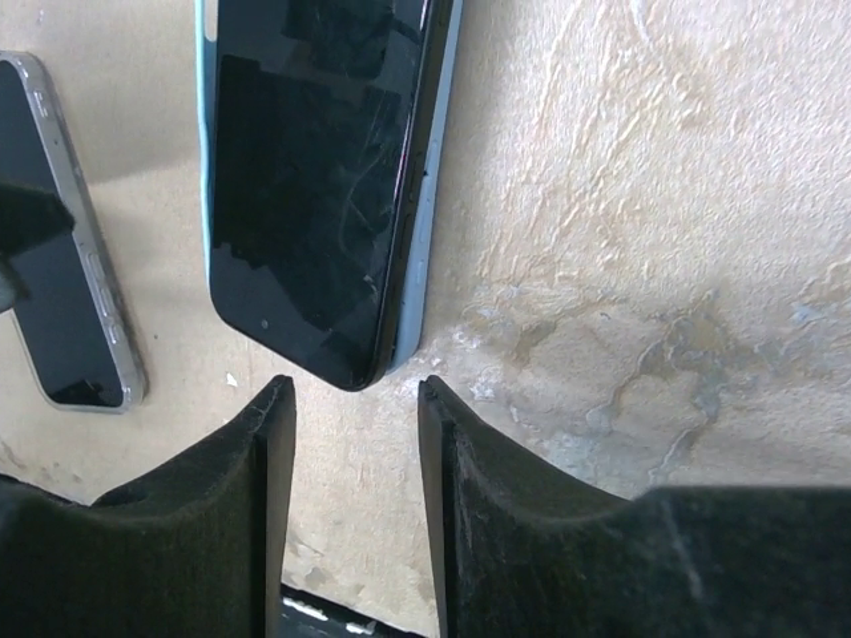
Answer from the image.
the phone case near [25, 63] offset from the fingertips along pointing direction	131 mm
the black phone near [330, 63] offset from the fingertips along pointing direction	54 mm
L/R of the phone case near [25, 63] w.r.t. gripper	left
